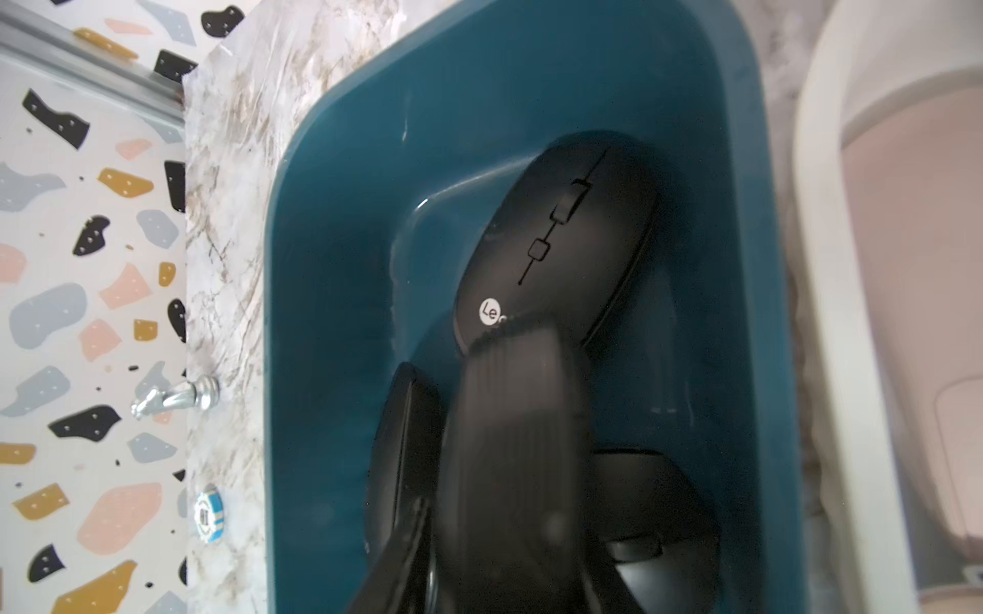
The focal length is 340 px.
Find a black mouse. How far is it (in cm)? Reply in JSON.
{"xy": [558, 250], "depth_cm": 11.7}
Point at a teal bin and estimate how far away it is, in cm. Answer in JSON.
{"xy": [411, 150], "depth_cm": 13.9}
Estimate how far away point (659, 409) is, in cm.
11.8
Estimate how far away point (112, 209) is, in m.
0.356
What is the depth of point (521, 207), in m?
0.126
